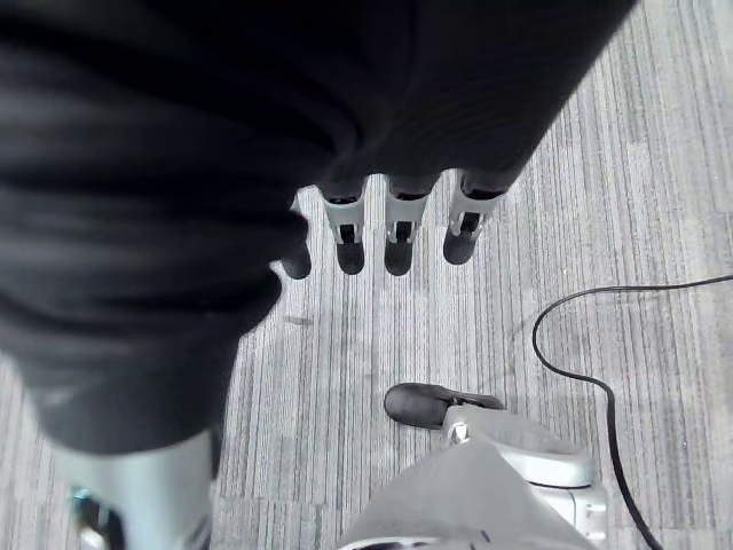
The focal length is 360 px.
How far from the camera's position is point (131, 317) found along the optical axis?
7.1 centimetres

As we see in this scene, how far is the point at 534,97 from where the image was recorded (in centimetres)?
7.4

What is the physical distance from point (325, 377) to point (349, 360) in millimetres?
52

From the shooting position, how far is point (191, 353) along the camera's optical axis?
0.264ft

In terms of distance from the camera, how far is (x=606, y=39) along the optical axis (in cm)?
6.5

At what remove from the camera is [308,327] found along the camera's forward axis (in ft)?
2.105

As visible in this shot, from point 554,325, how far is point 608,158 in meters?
0.310

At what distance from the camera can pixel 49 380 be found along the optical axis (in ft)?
0.248

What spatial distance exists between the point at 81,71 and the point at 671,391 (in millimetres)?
748

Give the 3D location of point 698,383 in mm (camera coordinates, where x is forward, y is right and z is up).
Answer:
(546, 528, -137)

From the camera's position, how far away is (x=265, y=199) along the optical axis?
6.4cm

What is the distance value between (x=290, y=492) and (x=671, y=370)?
632 millimetres

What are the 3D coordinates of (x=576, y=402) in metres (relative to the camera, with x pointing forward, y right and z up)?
(0.562, 0.351, -0.170)

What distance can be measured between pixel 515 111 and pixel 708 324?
711 mm

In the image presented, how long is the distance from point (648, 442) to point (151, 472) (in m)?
0.698

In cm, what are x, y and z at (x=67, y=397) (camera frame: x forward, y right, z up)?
(7.8, -6.1, -2.3)

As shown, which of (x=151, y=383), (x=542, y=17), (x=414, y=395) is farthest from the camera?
(x=414, y=395)

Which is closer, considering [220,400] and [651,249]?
[220,400]

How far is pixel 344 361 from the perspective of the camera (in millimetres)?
624

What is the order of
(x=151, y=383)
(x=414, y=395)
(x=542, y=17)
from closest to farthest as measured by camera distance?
(x=542, y=17)
(x=151, y=383)
(x=414, y=395)

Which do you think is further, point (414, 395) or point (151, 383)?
point (414, 395)

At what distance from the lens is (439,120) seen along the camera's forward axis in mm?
77

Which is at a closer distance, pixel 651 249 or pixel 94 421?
pixel 94 421
